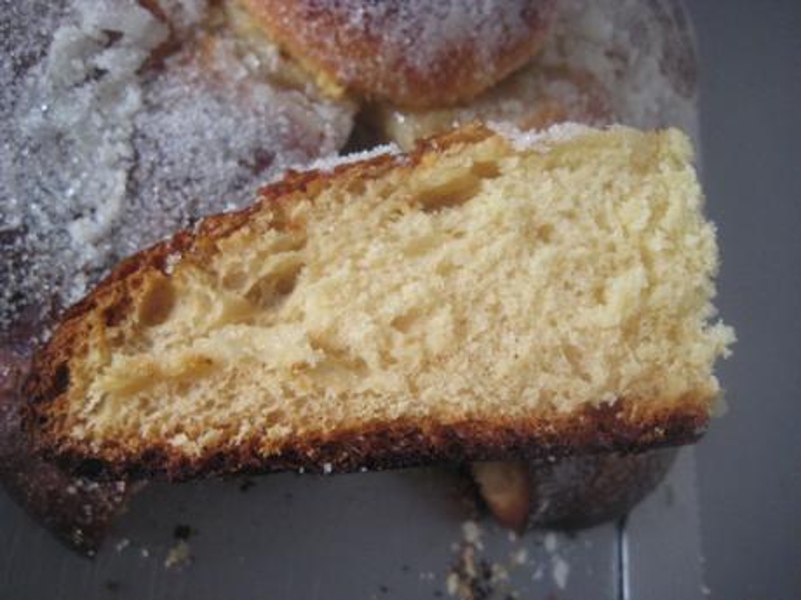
[INFO] the bread loaf @ (403, 319) max extent: 115 millimeters
[INFO] lens-to-bread loaf @ (403, 319) distance: 274 millimeters
